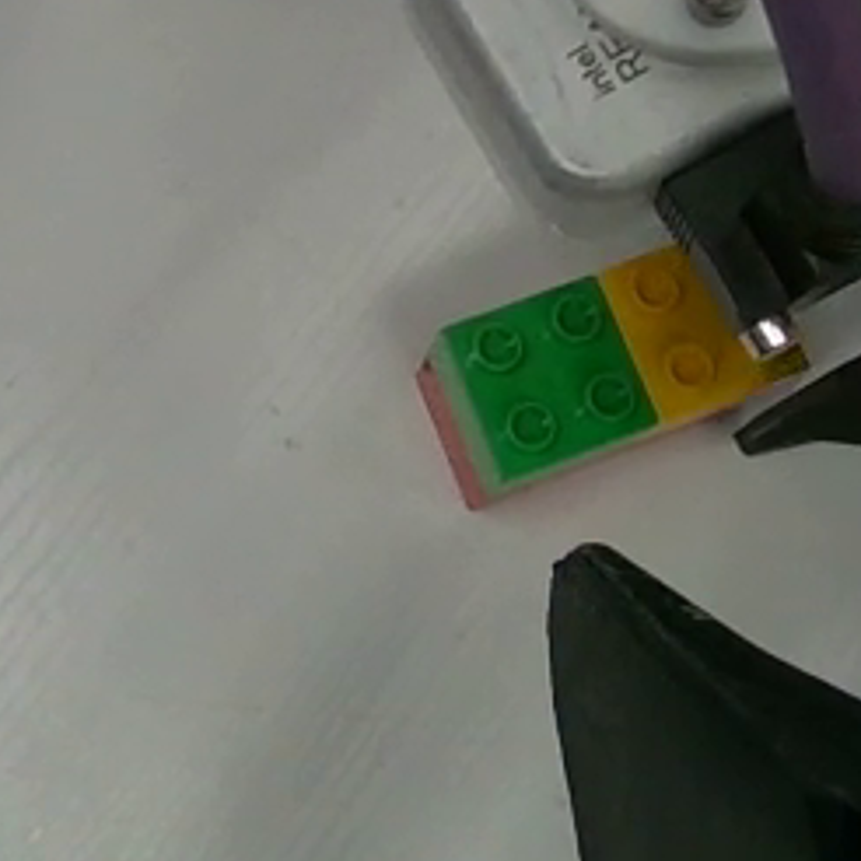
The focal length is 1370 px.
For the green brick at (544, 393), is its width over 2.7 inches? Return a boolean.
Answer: False
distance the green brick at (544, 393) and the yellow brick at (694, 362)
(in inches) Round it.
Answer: I'd say 1 inch.
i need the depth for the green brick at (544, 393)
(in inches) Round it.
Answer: The camera is 10 inches from the green brick at (544, 393).
